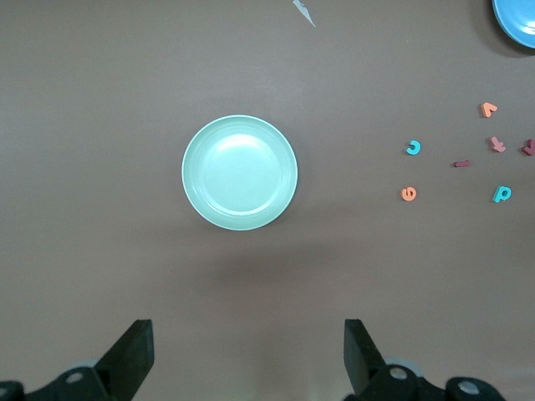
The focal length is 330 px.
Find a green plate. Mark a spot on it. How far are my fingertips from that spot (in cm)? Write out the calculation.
Where the fingertips would meet: at (249, 326), depth: about 16.4 cm
Green plate: at (238, 163), depth: about 57.1 cm
Forward = object depth - fingertip depth = 57.1 - 16.4 = 40.7 cm
Right of the fingertips: about -4.5 cm
Down from the fingertips: about -13.4 cm
Straight-line distance = sqrt(forward^2 + right^2 + down^2) = sqrt(40.7^2 + (-4.5)^2 + (-13.4)^2) = 43.1 cm
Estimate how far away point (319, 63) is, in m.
0.550
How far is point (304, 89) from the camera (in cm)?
55.7
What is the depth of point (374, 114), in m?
0.567
